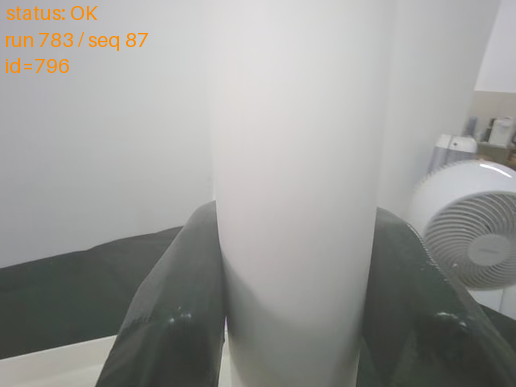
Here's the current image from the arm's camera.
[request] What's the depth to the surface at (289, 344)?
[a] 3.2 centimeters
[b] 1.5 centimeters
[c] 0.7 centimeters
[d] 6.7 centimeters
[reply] [d]
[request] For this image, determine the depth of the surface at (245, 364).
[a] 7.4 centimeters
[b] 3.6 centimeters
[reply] [a]
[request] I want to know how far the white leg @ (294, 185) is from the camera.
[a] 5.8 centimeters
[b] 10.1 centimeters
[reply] [a]
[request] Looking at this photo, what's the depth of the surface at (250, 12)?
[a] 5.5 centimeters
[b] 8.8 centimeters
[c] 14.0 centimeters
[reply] [a]
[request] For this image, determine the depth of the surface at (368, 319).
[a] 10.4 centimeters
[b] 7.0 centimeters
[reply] [b]
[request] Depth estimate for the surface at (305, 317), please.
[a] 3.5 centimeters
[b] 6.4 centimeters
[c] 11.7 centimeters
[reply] [b]
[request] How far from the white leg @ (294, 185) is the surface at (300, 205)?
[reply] 0.4 centimeters
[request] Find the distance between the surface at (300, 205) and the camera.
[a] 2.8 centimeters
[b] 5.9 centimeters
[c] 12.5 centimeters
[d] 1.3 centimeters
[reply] [b]
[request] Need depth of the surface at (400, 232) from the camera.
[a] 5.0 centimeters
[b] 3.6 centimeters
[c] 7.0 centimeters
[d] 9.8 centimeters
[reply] [c]
